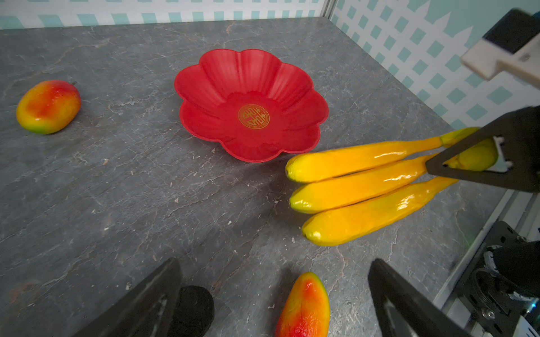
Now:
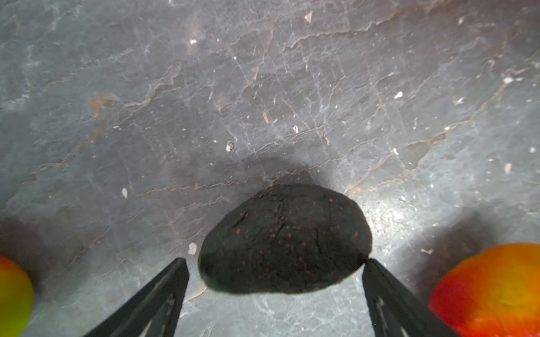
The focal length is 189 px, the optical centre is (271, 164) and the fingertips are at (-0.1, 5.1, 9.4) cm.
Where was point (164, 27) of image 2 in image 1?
[87, 226]
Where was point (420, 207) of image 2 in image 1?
[258, 278]
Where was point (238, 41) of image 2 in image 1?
[136, 221]
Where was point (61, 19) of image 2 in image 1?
[4, 240]
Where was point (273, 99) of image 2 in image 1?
[159, 246]
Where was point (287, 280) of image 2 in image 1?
out of view
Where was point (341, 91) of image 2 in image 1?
[199, 230]
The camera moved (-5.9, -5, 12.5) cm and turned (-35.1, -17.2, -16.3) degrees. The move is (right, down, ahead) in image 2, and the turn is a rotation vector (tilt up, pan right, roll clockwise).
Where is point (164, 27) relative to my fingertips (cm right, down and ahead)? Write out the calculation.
Match in image 1: (87, 226)
Lens distortion: small, but non-square pixels can throw off triangulation
Depth ≈ 12.2 cm
Right of the camera ≈ -7.0 cm
Down from the camera ≈ -8.3 cm
Offset = (right, down, depth) − fingertips = (-7.0, -8.3, 12.2) − (-0.1, 5.1, 9.4) = (-6.9, -13.4, 2.8) cm
Between the fingers? no
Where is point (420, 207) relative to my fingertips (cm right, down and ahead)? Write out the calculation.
Match in image 1: (258, 278)
Lens distortion: small
Corrected for the turn = (258, 278) rotated by (35.1, 17.2, 16.3) degrees = (302, 153)
Disparity in x = 302 − 420 = -118 px
Pixels from centre = 302 − 271 = 31 px
Depth = (focal length × move right − pixels from centre × move ahead) ÷ disparity = (189 × (-5.9) − 31 × 12.5) ÷ (-118) = (-1115.1 − 387.5) ÷ (-118) = -1502.6 ÷ (-118) = 12.7 cm
Right of the camera ≈ 9.9 cm
Down from the camera ≈ 2.7 cm
Offset = (right, down, depth) − fingertips = (9.9, 2.7, 12.7) − (-0.1, 5.1, 9.4) = (10.0, -2.4, 3.3) cm
Between the fingers? no
